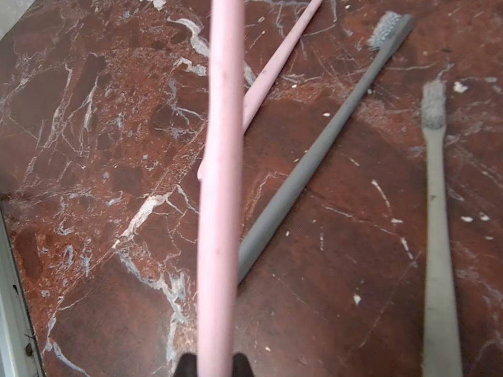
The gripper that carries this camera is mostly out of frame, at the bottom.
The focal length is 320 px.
**Question:** Along the tool's pointing axis, how far past the tip is the pink toothbrush at (222, 143) (mm)? Number only.
**Answer:** 6

**Question:** Give the two-axis move, ignoring depth, that centers the gripper on the pink toothbrush at (222, 143). (in mm) Number only. Count right and down as positive.
**Answer:** (+2, -63)

